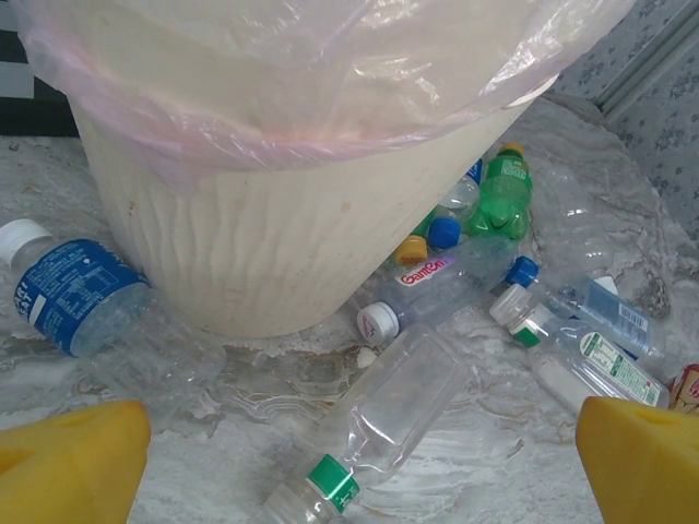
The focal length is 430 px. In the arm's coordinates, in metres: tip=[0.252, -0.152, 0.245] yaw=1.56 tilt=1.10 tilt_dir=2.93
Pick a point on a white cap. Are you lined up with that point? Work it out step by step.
White cap: at (377, 321)
Going straight down, the gripper lands at: (231, 514)
Gap right in the image ~ 0.084 m
Gap up in the image ~ 0.130 m
Image right, in the arm's axes = (cos(yaw), sin(yaw)) = (cos(1.56), sin(1.56)) = (0.011, 1.000)
Image up, in the arm's axes = (-sin(yaw), cos(yaw)) = (-1.000, 0.011)
Move = gap right * image right + gap up * image up = 0.084 * (0.011, 1.000) + 0.130 * (-1.000, 0.011) = (-0.129, 0.085) m
Target = tip + move = (0.252, -0.152) + (-0.129, 0.085) = (0.123, -0.067) m
Distance to move = sqrt((-0.129)**2 + 0.085**2) = 0.154 m
Lined up (within 0.02 m)? 0.154 >= 0.02, so no
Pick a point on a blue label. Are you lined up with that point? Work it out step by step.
Blue label: at (61, 288)
Going straight down, the gripper lands at: (231, 514)
Gap right in the image ~ -0.122 m
Gap up in the image ~ 0.104 m
Image right, in the arm's axes = (cos(yaw), sin(yaw)) = (cos(1.56), sin(1.56)) = (0.011, 1.000)
Image up, in the arm's axes = (-sin(yaw), cos(yaw)) = (-1.000, 0.011)
Move = gap right * image right + gap up * image up = -0.122 * (0.011, 1.000) + 0.104 * (-1.000, 0.011) = (-0.105, -0.121) m
Target = tip + move = (0.252, -0.152) + (-0.105, -0.121) = (0.147, -0.273) m
Distance to move = sqrt((-0.105)**2 + (-0.121)**2) = 0.160 m
Lined up (within 0.02 m)? 0.160 >= 0.02, so no
